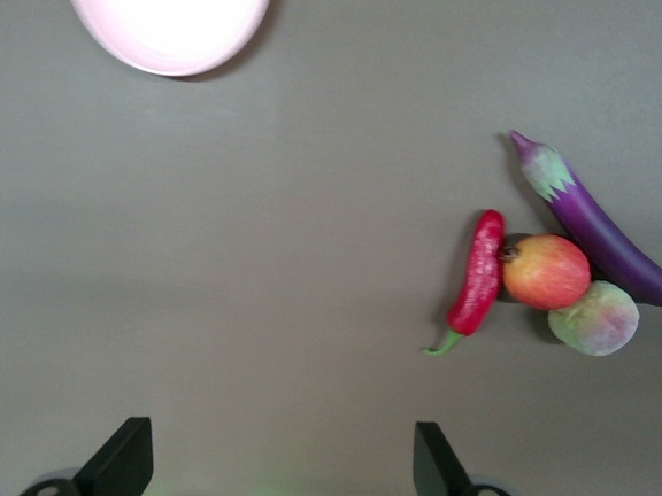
In the camera view, is neither 'the gripper is left of the red chili pepper near (483, 284)' nor 'the red chili pepper near (483, 284) is right of the gripper' false?
Answer:
yes
To line up the gripper with the red apple, which way, left or right, should the gripper be moved in the camera's view?
Answer:
right
On a mirror-reversed display of this view, which side of the red chili pepper near (483, 284) would the purple eggplant show up on, right or left?
Answer:
left
